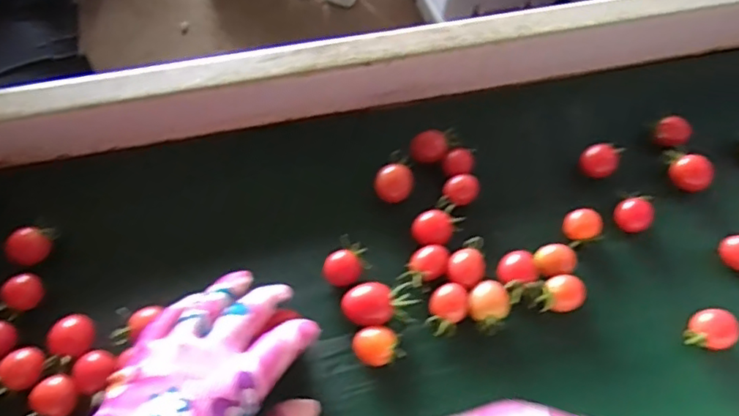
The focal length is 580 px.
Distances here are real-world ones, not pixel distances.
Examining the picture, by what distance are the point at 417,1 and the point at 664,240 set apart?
3.315ft

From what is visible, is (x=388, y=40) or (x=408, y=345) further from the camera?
(x=388, y=40)

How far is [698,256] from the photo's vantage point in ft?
1.432

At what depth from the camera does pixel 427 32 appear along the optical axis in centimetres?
46.8

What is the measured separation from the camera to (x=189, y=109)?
445 millimetres

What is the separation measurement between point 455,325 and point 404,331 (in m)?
0.035

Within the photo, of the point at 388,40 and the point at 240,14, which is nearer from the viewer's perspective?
the point at 388,40

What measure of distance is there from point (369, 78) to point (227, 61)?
0.358 ft

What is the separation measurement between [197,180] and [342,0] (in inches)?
31.53

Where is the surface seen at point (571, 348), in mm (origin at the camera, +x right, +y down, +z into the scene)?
(139, 97, 402)

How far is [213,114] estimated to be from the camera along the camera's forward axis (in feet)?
1.498

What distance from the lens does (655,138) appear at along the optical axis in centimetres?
47.5

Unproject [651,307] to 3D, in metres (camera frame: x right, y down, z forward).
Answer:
(0.202, 0.071, 0.418)

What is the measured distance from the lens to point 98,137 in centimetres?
43.9

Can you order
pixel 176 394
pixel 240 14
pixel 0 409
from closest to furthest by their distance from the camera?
pixel 176 394 → pixel 0 409 → pixel 240 14

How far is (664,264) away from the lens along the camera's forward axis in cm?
43.3

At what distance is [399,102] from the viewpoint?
49.4 cm

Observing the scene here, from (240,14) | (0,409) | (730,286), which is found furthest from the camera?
(240,14)

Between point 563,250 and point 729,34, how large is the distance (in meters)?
0.268

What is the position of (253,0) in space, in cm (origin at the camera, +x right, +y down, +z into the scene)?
(-26.0, -46.5, 131.0)

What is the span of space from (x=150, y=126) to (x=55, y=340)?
0.168 m

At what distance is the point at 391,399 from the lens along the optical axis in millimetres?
381
